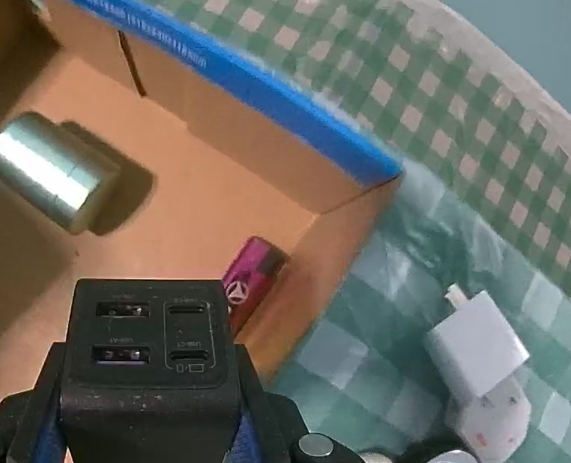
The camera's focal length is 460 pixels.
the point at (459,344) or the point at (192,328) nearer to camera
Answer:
point at (192,328)
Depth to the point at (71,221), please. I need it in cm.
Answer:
20.8
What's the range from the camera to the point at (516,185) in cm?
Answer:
69.4
